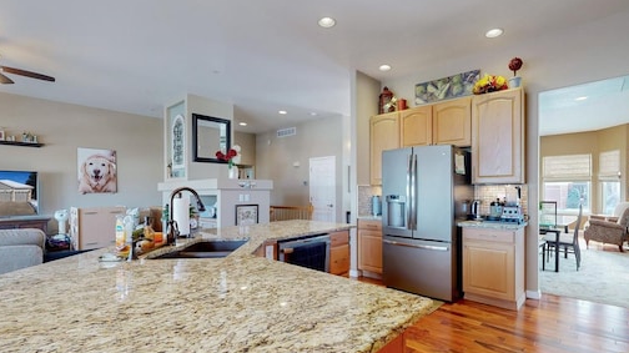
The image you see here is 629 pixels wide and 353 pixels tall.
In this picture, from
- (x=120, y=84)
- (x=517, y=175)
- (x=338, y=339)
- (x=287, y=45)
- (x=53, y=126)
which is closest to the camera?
(x=338, y=339)

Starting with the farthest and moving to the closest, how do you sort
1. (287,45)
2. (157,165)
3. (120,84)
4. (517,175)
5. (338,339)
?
(157,165), (120,84), (287,45), (517,175), (338,339)

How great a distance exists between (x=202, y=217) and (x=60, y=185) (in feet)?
9.56

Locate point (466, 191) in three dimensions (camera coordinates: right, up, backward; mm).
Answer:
(1736, -173, -3332)

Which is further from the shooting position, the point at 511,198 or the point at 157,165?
the point at 157,165

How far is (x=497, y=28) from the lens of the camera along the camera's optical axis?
2942mm

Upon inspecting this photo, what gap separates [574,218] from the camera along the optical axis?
6.49 meters

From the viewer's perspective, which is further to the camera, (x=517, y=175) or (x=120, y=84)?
(x=120, y=84)

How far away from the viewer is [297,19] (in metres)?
2.99

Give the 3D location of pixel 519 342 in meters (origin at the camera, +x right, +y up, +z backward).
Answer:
(1.60, -1.29, -2.18)

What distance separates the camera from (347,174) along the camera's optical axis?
269 inches

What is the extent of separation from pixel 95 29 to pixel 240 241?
276 centimetres

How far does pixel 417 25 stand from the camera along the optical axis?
9.76 feet

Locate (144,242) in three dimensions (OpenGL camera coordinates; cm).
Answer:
(-92, -37, -179)

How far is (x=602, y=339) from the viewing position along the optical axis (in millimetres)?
2127

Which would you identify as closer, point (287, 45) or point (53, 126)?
point (287, 45)

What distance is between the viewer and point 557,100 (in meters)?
4.60

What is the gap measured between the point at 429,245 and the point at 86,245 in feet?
18.3

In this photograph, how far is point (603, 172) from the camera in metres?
6.48

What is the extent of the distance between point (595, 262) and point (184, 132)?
274 inches

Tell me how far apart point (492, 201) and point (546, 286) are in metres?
1.25

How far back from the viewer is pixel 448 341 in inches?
89.6

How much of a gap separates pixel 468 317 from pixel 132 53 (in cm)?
459
